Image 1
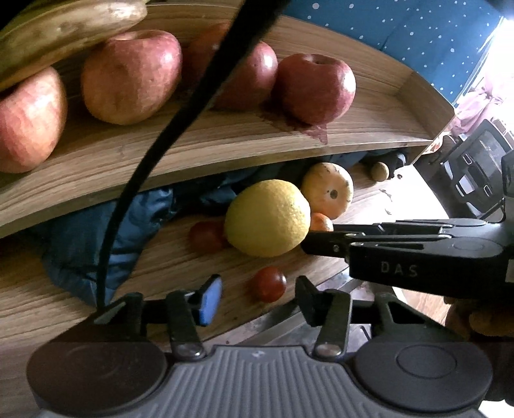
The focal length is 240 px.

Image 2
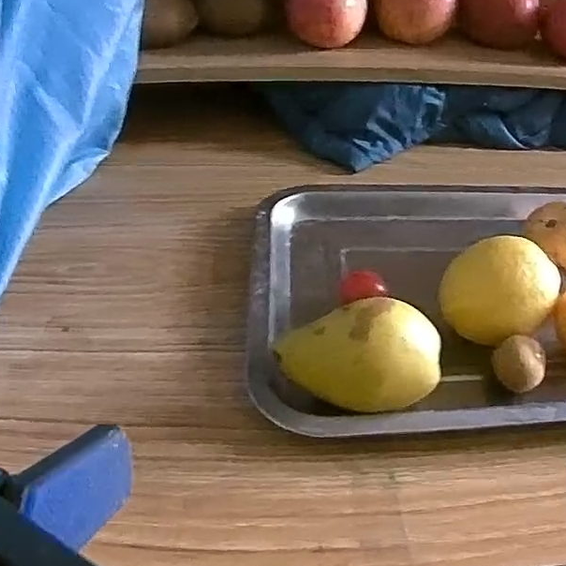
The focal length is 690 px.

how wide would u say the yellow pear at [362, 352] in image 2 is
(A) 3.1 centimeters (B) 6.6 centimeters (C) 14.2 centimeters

(B)

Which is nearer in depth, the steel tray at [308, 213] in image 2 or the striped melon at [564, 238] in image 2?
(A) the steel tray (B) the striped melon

(B)

